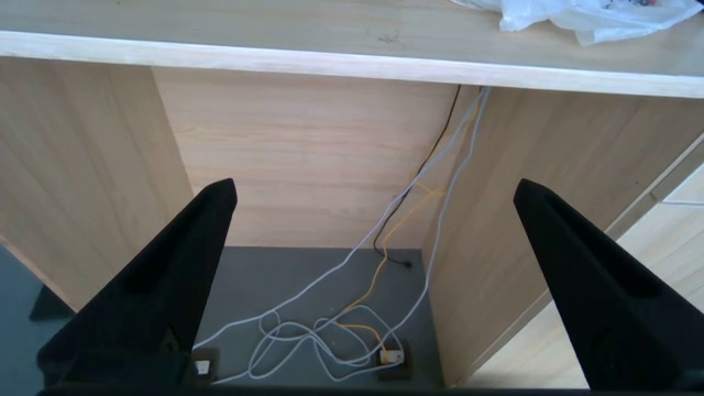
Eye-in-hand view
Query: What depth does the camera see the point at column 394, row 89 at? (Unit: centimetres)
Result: 90 centimetres
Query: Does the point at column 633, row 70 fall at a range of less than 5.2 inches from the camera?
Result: Nope
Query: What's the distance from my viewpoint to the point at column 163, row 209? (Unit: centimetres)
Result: 94 centimetres
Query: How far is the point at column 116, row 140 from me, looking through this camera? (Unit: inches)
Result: 28 inches
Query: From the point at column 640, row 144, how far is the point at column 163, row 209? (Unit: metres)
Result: 0.97 metres
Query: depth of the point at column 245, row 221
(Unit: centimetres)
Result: 125 centimetres
